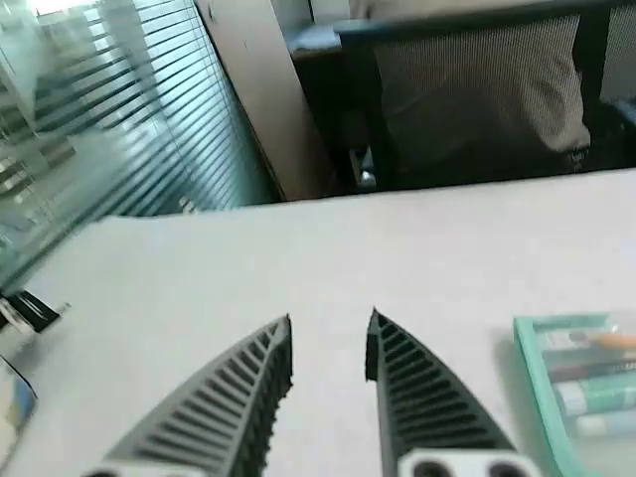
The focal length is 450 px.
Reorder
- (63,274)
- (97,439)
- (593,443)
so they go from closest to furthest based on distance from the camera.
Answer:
1. (593,443)
2. (97,439)
3. (63,274)

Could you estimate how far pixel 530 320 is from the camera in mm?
324

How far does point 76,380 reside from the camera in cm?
43.2

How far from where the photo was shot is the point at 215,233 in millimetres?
585

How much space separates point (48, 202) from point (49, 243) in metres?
0.069

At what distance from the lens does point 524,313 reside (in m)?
0.339

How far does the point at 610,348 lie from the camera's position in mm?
295

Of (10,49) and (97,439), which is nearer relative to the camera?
(97,439)

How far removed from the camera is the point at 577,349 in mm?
300

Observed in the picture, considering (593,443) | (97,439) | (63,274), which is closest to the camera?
(593,443)

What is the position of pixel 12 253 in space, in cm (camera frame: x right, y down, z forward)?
(-44.6, 1.7, 65.4)

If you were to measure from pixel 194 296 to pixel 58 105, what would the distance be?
0.479 metres

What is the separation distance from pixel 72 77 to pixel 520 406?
823 mm

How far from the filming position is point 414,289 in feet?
1.286

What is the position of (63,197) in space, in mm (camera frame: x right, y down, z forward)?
(-417, -73, 734)

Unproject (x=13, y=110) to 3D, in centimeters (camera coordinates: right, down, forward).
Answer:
(-45.6, -19.5, 66.9)

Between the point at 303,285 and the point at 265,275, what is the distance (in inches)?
2.12

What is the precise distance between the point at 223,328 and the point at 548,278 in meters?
0.287

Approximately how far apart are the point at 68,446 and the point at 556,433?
0.362 meters

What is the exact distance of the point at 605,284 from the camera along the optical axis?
0.337 metres

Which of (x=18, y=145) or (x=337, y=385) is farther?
(x=18, y=145)

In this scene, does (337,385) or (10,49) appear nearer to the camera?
(337,385)

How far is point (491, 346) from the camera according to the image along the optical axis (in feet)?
1.064
